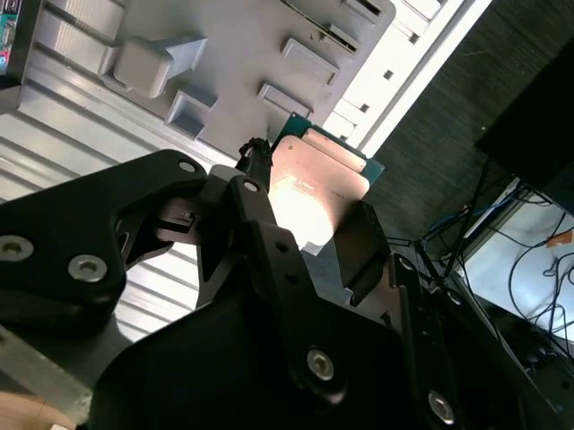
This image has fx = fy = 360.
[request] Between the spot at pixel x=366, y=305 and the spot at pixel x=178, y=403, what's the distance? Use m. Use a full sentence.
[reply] The real-world distance between the spot at pixel x=366, y=305 and the spot at pixel x=178, y=403 is approximately 0.075 meters.
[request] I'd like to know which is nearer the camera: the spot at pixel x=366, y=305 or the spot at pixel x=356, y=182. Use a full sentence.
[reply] Between the spot at pixel x=366, y=305 and the spot at pixel x=356, y=182, the lens is nearest to the spot at pixel x=366, y=305.
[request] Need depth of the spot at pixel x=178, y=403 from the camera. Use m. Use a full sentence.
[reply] The spot at pixel x=178, y=403 appears at a camera distance of 0.055 meters.
